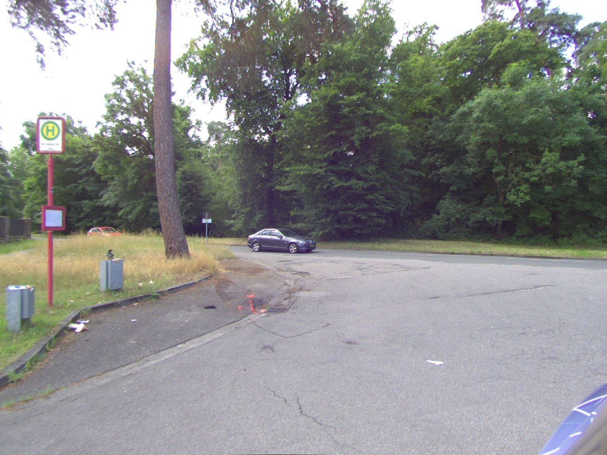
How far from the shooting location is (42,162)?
50.1 metres

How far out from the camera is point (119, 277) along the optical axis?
794cm

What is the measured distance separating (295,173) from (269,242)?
6902 mm

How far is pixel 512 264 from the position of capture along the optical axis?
14.9 meters

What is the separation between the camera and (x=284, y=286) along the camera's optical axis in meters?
11.0

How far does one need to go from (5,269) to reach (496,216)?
2958 centimetres

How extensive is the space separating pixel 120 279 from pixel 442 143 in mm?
34511

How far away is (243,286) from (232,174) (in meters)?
26.6

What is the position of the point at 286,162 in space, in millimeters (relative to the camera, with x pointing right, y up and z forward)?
(-1608, 5788, 34593)

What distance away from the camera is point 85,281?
30.1 ft

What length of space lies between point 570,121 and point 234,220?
2602cm

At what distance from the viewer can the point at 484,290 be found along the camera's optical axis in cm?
928

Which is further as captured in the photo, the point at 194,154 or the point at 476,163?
the point at 194,154

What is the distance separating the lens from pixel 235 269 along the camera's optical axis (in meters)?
13.7

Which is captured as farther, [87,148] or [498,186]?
[87,148]

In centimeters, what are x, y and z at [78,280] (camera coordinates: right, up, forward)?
(-575, -129, 933)

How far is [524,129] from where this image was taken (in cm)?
2822

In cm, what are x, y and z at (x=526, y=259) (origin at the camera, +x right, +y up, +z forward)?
(955, -131, 1672)

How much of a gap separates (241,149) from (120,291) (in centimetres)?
2526

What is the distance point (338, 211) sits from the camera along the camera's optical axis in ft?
95.0

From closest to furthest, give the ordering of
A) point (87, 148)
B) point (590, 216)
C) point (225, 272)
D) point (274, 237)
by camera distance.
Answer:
1. point (225, 272)
2. point (274, 237)
3. point (590, 216)
4. point (87, 148)

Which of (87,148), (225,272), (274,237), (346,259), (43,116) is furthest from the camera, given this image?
(87,148)

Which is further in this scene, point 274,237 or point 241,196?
point 241,196
